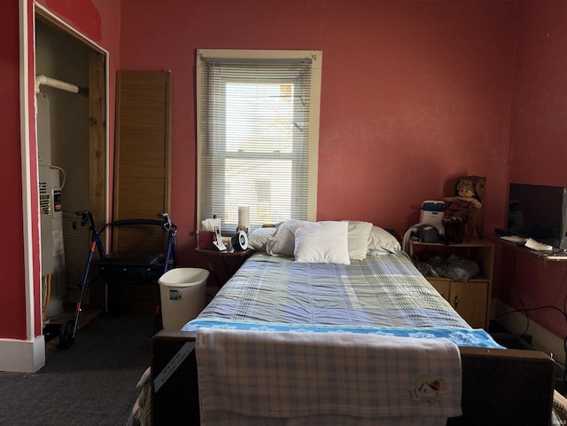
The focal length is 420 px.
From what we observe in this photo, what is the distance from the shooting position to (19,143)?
246cm

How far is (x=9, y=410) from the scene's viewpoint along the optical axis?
217cm

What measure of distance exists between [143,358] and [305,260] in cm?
126

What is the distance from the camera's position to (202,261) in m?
3.74

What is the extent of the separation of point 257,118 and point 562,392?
284 cm

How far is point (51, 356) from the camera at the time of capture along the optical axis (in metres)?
2.77

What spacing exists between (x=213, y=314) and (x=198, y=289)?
3.92 feet

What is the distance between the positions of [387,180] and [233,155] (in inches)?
52.8

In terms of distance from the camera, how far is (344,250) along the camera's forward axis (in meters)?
3.02

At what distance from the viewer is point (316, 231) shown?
3.13 meters

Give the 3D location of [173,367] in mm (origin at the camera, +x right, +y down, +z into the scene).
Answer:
(-352, 494, 1339)

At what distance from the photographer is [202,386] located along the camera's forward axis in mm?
1300

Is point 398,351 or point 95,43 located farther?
point 95,43

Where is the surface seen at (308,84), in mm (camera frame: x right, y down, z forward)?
(212, -1075, 3521)

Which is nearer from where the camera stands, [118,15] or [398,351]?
[398,351]

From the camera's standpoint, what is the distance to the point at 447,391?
1.24 metres

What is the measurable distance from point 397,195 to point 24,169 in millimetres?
2741

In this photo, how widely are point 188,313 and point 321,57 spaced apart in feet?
7.57

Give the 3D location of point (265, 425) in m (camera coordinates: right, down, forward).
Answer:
(-0.06, 0.66, 1.30)

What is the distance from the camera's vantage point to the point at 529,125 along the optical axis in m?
3.22

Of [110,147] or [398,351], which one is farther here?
[110,147]
